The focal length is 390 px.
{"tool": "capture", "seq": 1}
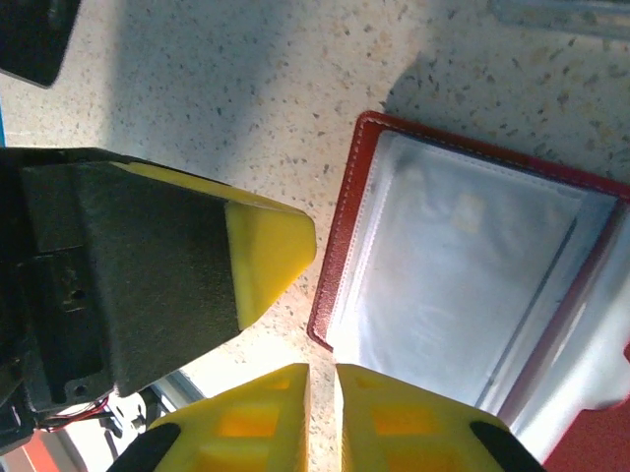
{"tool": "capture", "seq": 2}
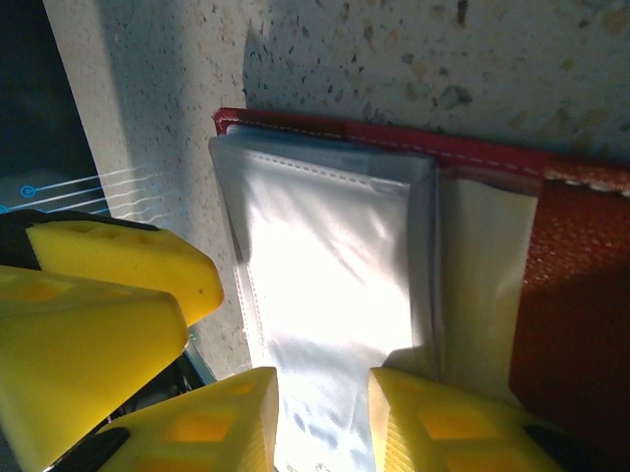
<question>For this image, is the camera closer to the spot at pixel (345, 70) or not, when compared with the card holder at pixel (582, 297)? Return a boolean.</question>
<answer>False</answer>
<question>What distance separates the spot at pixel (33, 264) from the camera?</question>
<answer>About 125 mm</answer>
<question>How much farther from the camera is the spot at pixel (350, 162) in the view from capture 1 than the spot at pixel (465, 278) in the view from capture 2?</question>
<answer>79 mm</answer>
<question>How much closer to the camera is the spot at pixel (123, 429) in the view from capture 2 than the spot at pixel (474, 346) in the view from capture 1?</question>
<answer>60 mm</answer>
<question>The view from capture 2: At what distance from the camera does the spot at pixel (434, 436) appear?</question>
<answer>About 63 mm</answer>
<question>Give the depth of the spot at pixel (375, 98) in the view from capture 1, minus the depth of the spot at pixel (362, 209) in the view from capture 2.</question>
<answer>65 mm</answer>
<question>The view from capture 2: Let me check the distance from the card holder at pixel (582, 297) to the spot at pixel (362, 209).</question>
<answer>About 38 mm</answer>
